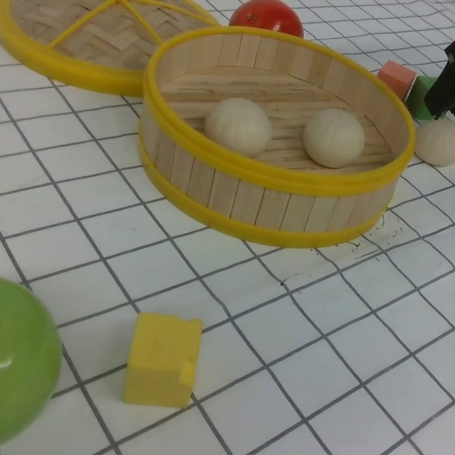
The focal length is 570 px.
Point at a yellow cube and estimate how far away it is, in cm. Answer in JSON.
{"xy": [165, 349], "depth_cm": 29.6}
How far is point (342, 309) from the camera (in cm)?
39.4
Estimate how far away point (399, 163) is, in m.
0.43
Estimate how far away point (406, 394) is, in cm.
35.6
